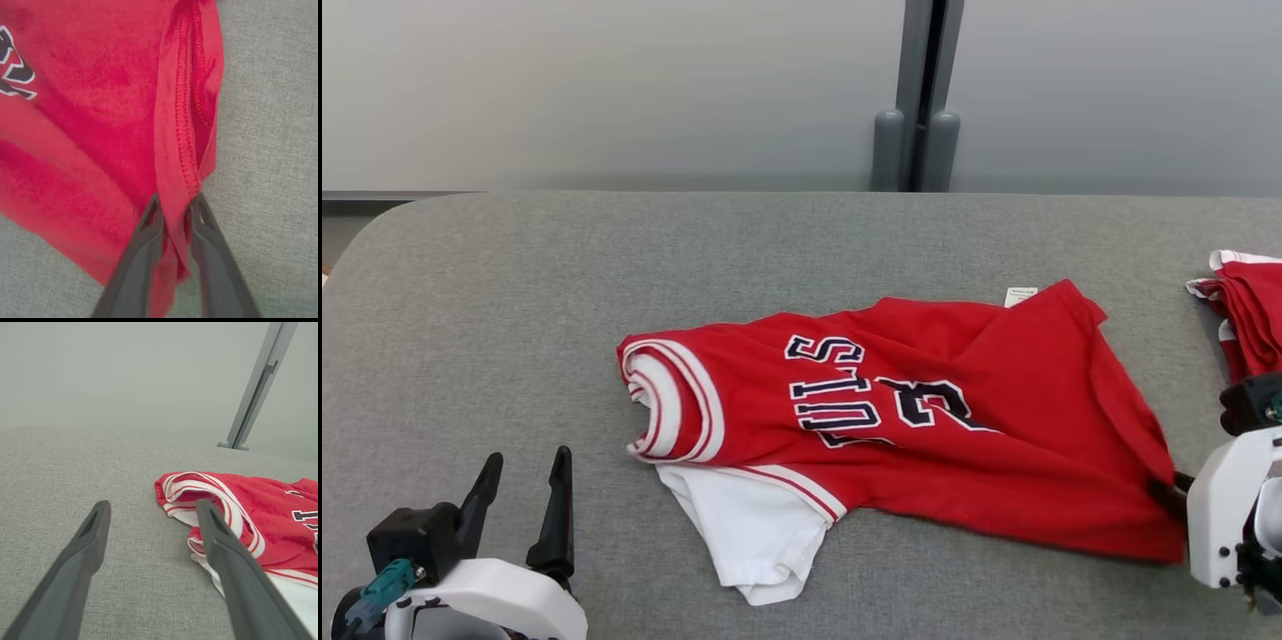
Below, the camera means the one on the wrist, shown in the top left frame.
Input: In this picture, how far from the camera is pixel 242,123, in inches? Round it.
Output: 5 in
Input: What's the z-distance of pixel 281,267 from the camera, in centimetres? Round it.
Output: 11 cm
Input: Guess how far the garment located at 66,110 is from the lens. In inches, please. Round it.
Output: 6 in
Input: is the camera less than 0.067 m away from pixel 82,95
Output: no
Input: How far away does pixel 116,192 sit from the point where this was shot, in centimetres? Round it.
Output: 13 cm
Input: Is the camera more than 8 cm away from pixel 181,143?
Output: yes
